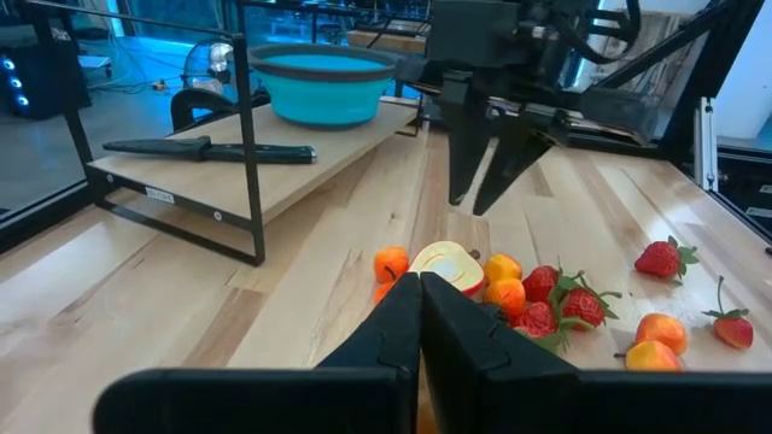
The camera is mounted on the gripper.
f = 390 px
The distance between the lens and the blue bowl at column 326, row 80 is 44.7 cm.
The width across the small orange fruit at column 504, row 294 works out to 2.8 cm.
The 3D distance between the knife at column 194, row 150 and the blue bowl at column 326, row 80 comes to 16.2 cm.
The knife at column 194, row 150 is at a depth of 39.5 cm.
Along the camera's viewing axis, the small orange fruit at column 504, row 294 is 29.6 cm out.
